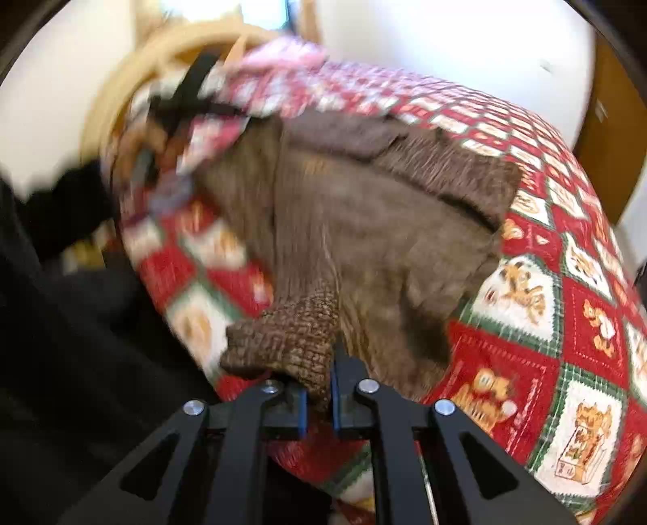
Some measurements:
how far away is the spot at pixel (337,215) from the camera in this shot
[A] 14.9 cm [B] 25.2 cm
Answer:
[B] 25.2 cm
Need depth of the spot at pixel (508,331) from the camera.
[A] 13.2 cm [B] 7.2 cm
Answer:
[A] 13.2 cm
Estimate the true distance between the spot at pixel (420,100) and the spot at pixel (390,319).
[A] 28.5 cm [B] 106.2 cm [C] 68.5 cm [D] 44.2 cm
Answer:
[C] 68.5 cm
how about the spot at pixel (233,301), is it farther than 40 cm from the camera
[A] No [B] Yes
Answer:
[A] No
